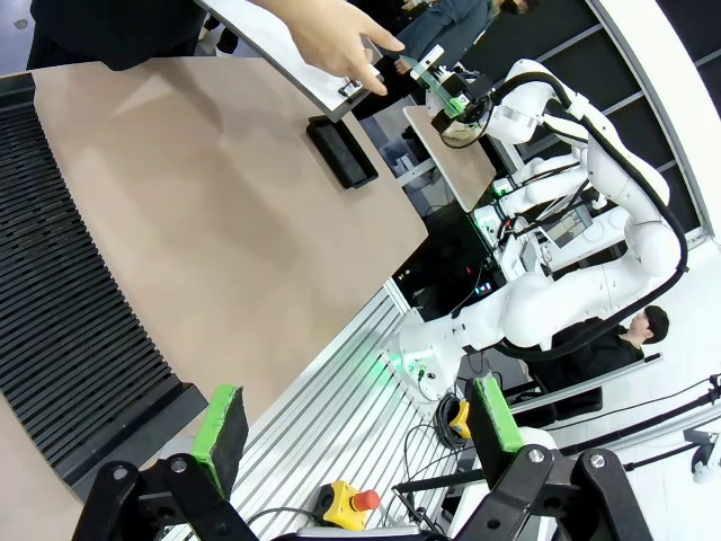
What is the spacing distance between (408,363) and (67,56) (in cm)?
99.7

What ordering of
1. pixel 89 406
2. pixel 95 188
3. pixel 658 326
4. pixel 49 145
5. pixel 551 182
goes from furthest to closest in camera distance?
pixel 658 326, pixel 551 182, pixel 95 188, pixel 49 145, pixel 89 406

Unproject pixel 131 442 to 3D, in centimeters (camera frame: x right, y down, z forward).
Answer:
(-21.6, 15.6, 32.1)

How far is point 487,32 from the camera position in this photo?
150.17 inches

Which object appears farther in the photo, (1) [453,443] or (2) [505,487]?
(1) [453,443]

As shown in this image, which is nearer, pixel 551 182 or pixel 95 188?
pixel 95 188

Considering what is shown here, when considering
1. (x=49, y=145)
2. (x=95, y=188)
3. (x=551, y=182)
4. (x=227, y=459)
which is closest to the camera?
(x=227, y=459)

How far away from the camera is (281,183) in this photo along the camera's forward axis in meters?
0.73

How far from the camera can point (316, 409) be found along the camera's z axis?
0.76 meters

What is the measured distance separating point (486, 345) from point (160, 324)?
0.76m

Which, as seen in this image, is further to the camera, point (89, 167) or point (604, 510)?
point (89, 167)

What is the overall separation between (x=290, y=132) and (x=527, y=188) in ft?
4.74

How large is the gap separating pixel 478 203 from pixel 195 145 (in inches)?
69.89

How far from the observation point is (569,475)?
93mm

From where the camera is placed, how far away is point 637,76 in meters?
3.27

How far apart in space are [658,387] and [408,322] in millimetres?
2853

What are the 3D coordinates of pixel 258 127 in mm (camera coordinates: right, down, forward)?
(-196, -287, 738)

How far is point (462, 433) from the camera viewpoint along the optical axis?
106.7 cm

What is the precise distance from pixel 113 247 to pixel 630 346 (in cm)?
277.0

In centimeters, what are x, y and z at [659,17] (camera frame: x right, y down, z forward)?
(305.7, -264.5, 270.5)

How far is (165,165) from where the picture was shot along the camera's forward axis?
1.764ft

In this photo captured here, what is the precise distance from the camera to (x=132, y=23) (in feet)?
1.58

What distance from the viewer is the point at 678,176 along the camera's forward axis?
3.54 metres
